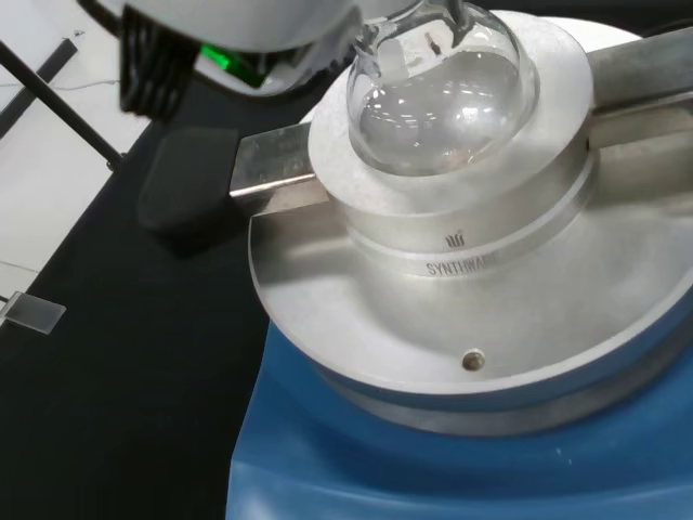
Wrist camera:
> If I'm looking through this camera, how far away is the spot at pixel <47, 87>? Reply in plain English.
Its depth is about 91.2 centimeters.
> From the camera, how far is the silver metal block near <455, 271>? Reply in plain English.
17.8 centimeters.
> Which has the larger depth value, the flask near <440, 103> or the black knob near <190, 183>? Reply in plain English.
I think the black knob.
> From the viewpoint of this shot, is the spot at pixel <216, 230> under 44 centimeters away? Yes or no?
yes
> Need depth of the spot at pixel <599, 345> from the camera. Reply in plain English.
I'd estimate 15.5 centimeters.
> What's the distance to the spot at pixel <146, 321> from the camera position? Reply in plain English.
Somewhere near 34.7 centimeters.
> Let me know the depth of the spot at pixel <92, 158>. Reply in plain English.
210.6 centimeters or so.
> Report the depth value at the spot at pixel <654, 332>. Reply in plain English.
15.8 centimeters, roughly.
